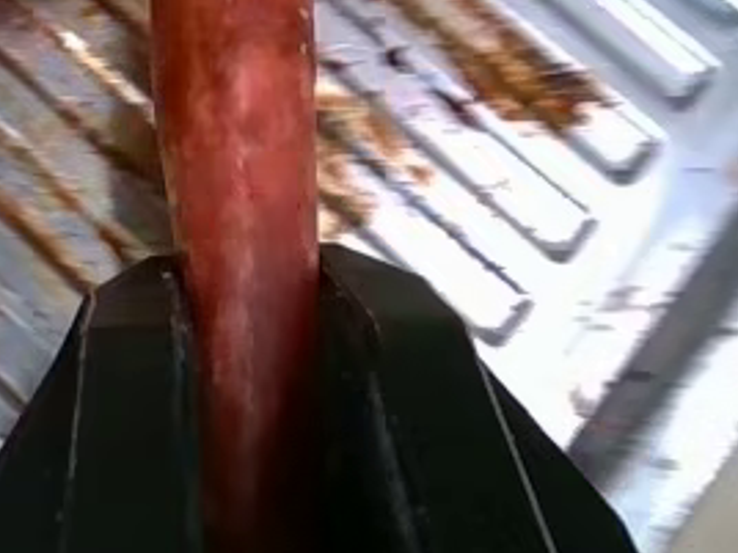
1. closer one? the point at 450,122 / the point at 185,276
the point at 185,276
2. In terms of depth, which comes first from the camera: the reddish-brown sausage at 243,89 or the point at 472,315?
the reddish-brown sausage at 243,89
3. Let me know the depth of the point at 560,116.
13.6cm
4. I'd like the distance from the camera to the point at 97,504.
6.2cm
